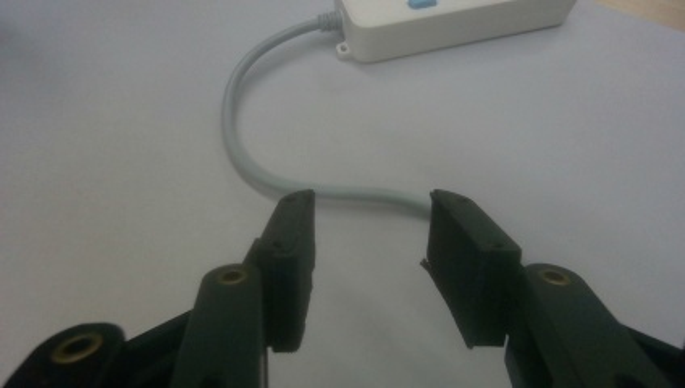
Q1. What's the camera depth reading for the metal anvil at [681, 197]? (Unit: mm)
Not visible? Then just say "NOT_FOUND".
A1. NOT_FOUND

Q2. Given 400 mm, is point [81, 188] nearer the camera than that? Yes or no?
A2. yes

